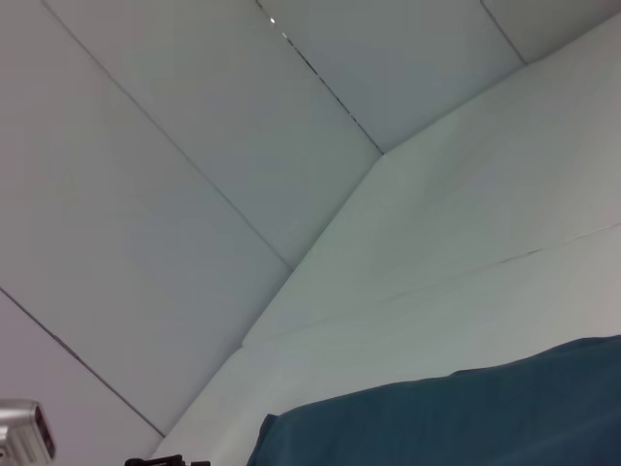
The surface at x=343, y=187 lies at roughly 130.4 cm from the camera.
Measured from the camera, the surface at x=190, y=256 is 105.4 cm away.
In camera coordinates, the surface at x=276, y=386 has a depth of 75.4 cm.
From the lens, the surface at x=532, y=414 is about 37.8 cm away.
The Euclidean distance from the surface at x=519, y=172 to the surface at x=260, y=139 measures 62.4 cm.
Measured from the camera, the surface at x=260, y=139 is 121.3 cm away.
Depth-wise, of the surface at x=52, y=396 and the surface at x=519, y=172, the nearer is the surface at x=519, y=172.
